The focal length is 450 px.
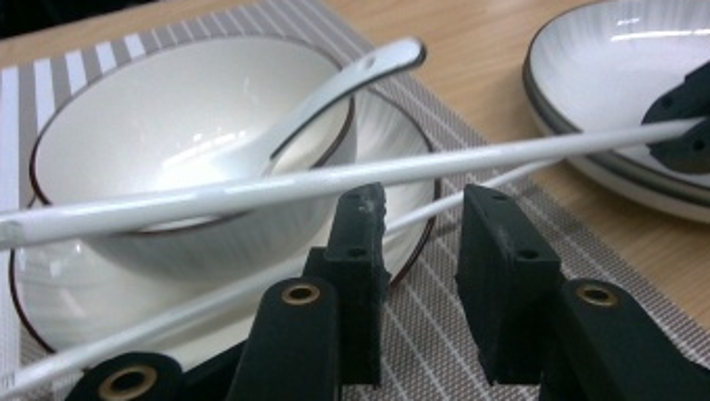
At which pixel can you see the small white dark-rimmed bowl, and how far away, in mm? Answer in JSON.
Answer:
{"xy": [188, 134], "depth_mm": 212}

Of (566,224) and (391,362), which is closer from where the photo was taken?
(391,362)

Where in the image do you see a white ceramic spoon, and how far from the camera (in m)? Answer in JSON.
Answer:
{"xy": [341, 88], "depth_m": 0.164}

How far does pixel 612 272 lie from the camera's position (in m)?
0.189

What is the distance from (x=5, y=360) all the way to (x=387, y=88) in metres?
0.241

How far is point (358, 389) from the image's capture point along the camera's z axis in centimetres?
16.6

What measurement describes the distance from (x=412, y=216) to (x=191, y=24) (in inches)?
12.25

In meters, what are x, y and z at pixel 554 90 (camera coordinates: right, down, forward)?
(0.112, -0.062, 0.249)

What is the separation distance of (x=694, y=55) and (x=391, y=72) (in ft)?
0.752

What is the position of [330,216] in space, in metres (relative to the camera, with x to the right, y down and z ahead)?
(-0.009, 0.006, 0.172)

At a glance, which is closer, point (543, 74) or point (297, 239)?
point (297, 239)

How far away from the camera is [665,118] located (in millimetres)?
127

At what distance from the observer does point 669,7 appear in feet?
0.893

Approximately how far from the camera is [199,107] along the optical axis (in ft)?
0.697

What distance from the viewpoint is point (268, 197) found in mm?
108

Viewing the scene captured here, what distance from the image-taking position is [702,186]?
0.166 meters

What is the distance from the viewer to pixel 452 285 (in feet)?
0.630

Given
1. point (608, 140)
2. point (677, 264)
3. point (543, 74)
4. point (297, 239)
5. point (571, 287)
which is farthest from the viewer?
point (543, 74)

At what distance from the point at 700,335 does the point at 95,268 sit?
0.817 feet
